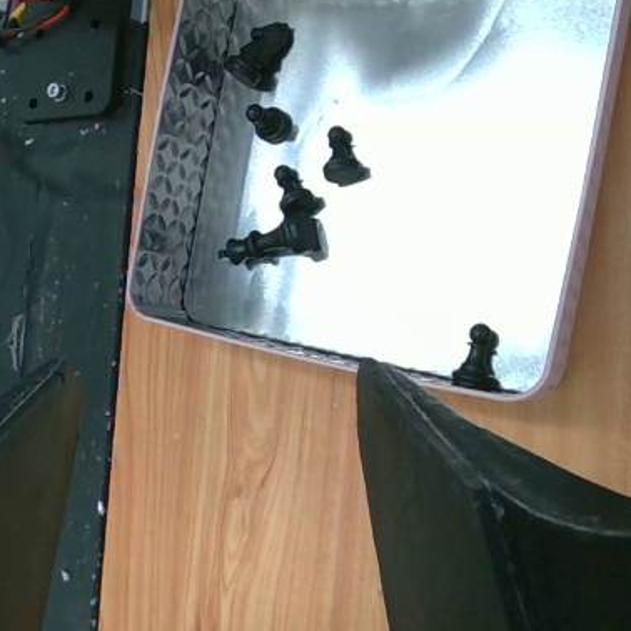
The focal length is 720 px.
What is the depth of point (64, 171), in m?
0.397
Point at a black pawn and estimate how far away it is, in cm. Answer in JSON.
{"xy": [481, 343], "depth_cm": 27.9}
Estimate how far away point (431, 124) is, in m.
0.298
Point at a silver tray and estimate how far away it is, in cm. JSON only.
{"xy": [451, 0], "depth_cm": 29.7}
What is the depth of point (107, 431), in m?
0.370
